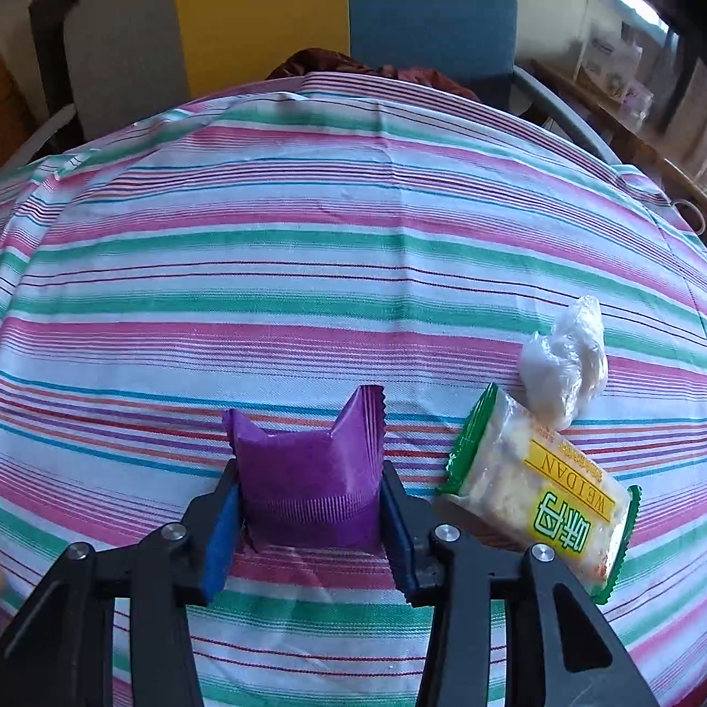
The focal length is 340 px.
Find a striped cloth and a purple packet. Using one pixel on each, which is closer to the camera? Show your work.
Striped cloth: at (270, 249), depth: about 17.0 cm
Purple packet: at (309, 487), depth: about 9.3 cm
Compare the depths: 9.3 < 17.0
Closer: purple packet
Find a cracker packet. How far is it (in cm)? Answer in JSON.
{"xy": [514, 472], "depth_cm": 10.2}
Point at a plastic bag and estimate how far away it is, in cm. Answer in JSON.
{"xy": [562, 366], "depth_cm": 10.7}
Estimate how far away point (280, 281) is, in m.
0.161
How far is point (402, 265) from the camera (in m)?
0.162
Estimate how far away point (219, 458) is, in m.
0.131
